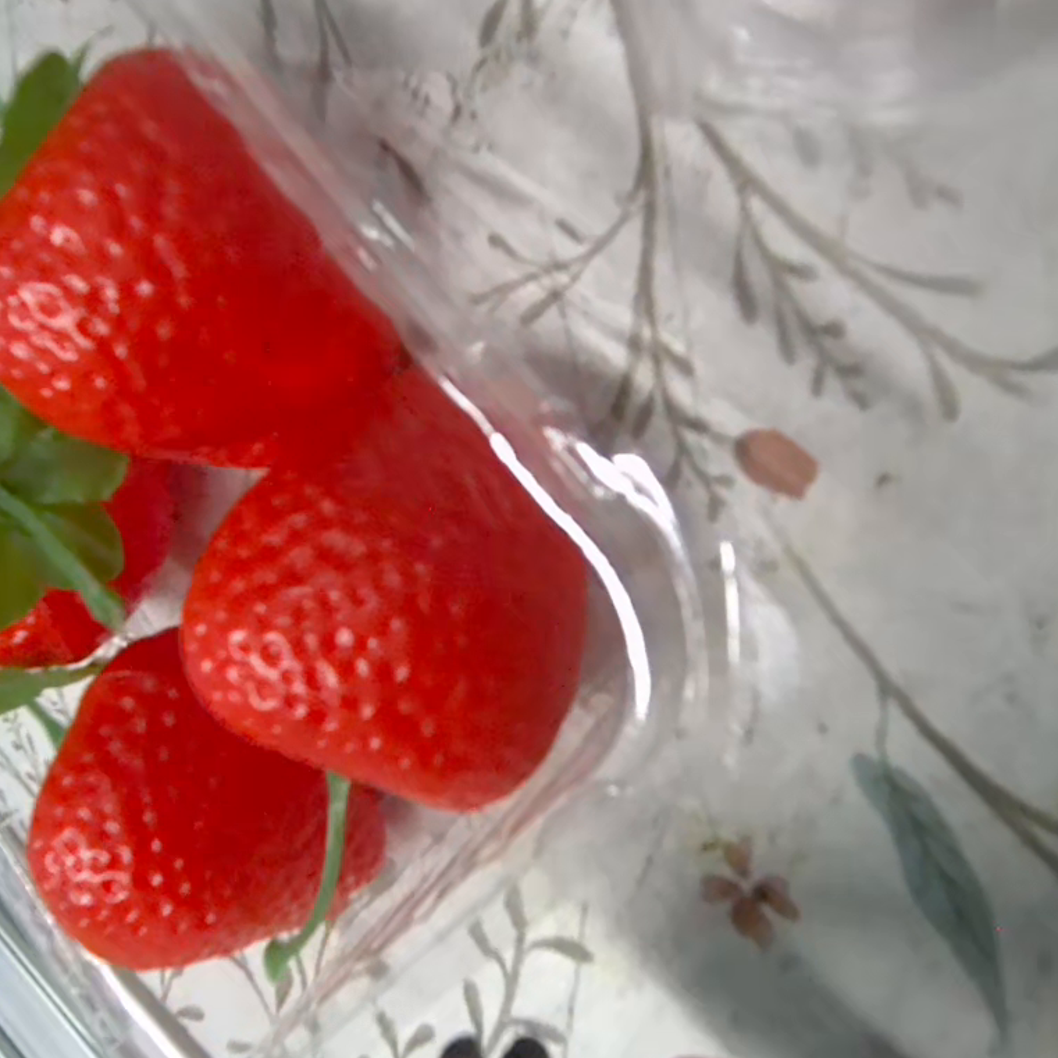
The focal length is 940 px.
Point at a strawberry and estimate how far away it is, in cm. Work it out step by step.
Location: (181, 827)
Endpoints: (65, 738), (294, 926)
Size in the image = sqrt((294 - 65)^2 + (926 - 738)^2) = 296 px
Physical size ≈ 3.4 cm
Depth = focal length * physical size / size in the image = 940 * 3.4 / 296 = 10.8 cm
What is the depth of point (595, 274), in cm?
9.9
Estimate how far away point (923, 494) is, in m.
0.088
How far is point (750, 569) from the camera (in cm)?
9.7
